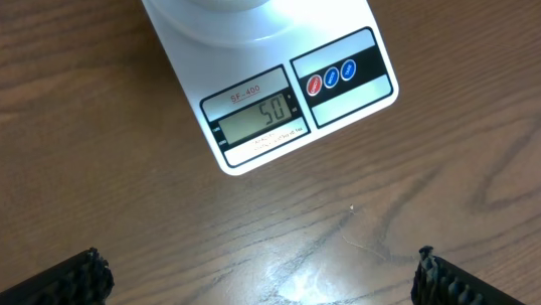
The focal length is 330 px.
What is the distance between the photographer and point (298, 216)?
10.32 inches

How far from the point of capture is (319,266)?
0.864 ft

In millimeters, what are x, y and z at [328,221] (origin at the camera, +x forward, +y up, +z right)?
(264, -56, 47)

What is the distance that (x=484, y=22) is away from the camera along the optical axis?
0.917 ft

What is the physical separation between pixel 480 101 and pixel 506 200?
3.48 inches

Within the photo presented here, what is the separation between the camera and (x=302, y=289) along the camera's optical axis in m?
0.262

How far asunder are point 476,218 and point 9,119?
0.382 metres

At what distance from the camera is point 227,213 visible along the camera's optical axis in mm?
257

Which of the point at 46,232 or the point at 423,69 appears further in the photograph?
the point at 423,69

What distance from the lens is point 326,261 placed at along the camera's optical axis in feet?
0.866

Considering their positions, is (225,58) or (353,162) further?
(353,162)

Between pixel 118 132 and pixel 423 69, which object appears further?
pixel 423 69

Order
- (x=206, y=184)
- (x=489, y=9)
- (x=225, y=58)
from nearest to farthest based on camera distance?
1. (x=225, y=58)
2. (x=206, y=184)
3. (x=489, y=9)

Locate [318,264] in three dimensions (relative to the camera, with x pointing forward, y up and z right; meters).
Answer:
(0.263, -0.090, 0.039)

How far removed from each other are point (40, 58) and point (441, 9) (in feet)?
1.058

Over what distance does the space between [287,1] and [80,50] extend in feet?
0.523

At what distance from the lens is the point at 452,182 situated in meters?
0.275

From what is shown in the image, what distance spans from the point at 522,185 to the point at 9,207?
1.369 feet

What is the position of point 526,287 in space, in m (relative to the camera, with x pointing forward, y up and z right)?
(0.281, -0.116, 0.221)

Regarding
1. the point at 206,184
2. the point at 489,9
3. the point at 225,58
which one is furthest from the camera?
the point at 489,9

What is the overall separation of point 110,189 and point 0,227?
0.086 m

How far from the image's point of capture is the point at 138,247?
250mm

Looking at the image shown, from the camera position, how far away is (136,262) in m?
0.250
